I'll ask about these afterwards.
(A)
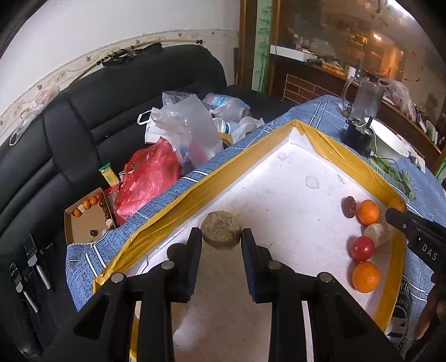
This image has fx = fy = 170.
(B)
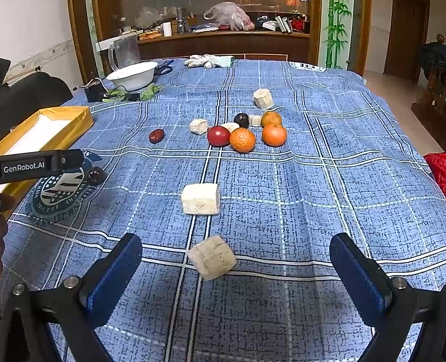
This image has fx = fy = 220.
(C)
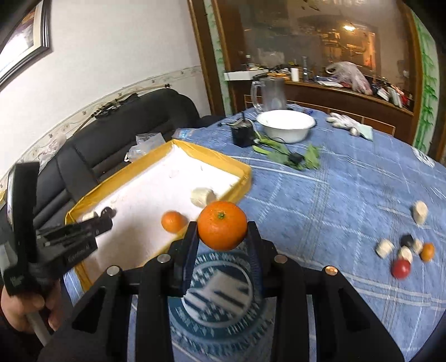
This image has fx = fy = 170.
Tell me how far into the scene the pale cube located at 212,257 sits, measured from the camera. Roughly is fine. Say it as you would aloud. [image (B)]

One hundred fifty-eight millimetres.

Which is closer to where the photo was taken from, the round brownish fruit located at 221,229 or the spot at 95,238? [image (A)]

The round brownish fruit located at 221,229.

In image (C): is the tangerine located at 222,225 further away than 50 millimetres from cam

Yes.

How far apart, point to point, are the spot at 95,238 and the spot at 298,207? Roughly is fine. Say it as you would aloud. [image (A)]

Five hundred eighty-eight millimetres.

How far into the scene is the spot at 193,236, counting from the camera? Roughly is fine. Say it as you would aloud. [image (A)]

One hundred six millimetres.

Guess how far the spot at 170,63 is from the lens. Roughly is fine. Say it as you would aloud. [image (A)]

Six hundred seventy-two millimetres.

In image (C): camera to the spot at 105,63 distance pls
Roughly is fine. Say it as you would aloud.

Seven hundred seventy-five millimetres.

